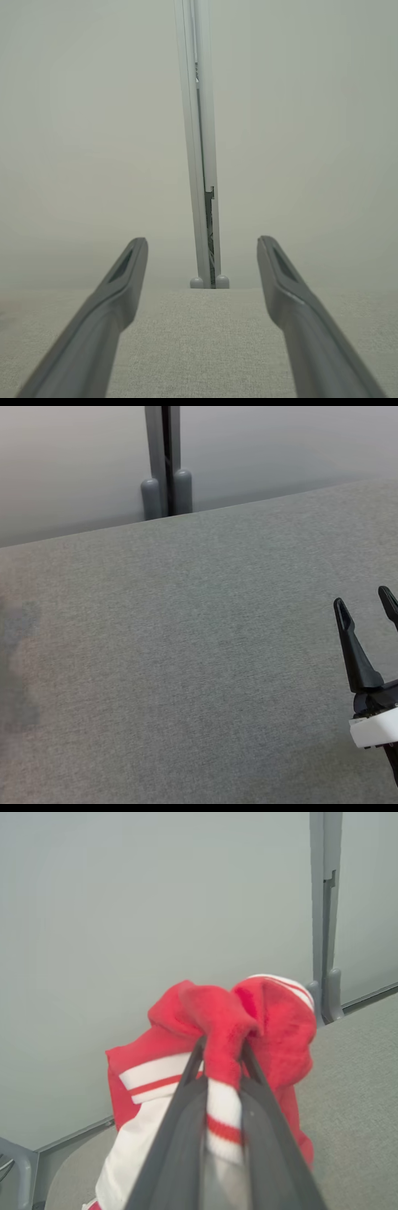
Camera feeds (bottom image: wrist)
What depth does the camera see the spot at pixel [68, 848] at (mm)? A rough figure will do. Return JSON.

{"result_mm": 410}

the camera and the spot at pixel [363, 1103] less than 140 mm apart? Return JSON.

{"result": false}

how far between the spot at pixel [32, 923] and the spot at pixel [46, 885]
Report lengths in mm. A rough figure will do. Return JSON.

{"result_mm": 66}

